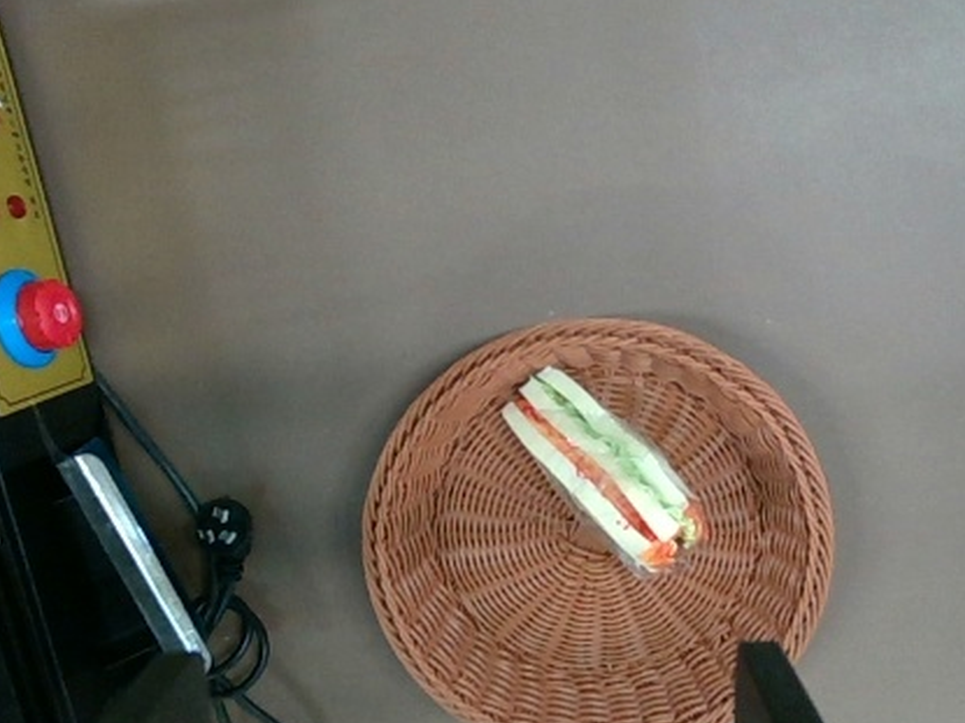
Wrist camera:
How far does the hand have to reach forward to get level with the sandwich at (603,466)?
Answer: Something like 341 millimeters.
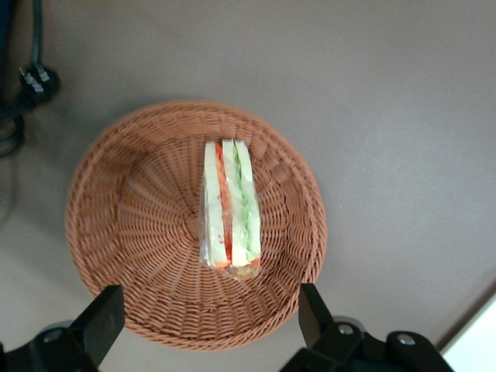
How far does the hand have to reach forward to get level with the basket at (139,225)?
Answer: Something like 214 millimeters.
